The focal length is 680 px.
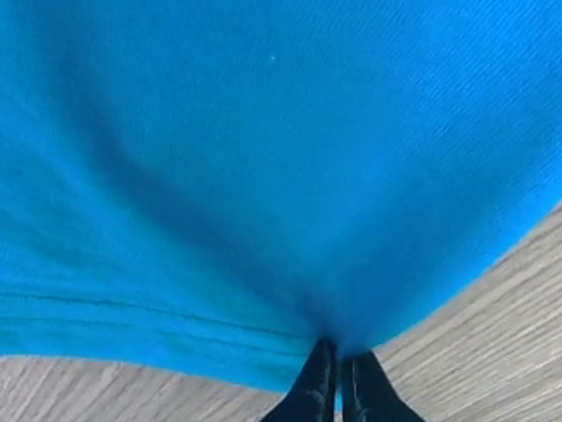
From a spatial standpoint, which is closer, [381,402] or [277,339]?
[381,402]

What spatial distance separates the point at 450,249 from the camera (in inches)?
4.67

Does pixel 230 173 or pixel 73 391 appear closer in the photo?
pixel 230 173

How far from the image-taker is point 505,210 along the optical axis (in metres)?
0.110

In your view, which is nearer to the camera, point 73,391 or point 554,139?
point 554,139

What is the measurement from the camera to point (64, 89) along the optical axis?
106 mm

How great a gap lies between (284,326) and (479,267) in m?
0.045

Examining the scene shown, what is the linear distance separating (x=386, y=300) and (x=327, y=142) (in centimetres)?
4.0

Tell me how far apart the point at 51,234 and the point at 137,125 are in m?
0.036

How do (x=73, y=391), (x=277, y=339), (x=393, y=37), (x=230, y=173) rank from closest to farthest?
(x=393, y=37) → (x=230, y=173) → (x=277, y=339) → (x=73, y=391)

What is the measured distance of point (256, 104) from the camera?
104 mm

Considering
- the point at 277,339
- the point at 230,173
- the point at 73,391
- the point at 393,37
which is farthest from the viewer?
the point at 73,391

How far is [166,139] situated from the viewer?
0.361ft

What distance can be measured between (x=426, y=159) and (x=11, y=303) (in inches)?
3.87

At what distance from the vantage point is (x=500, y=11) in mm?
87

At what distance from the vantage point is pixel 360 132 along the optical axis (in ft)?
0.341

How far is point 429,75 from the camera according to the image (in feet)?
0.311

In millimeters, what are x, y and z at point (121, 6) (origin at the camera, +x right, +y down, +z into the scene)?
(-21, -27, 95)

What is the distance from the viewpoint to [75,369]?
0.172 metres

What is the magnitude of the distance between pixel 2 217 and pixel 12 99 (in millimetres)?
30

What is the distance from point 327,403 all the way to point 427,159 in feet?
0.135

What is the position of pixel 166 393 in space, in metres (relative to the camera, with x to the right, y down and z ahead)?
(-0.029, 0.047, 0.176)

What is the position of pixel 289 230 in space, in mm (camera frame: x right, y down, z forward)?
(2, 4, 121)
